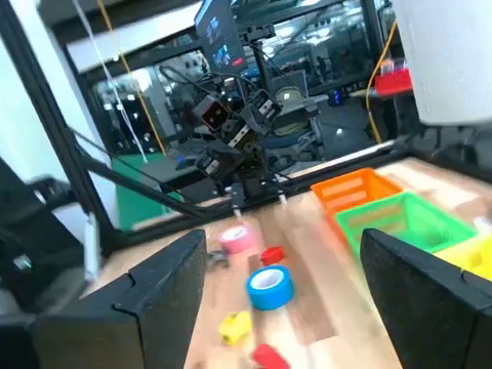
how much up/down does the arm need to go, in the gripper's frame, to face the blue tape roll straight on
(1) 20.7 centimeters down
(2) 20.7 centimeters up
(1)
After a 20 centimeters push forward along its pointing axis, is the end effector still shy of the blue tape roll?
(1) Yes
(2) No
(1)
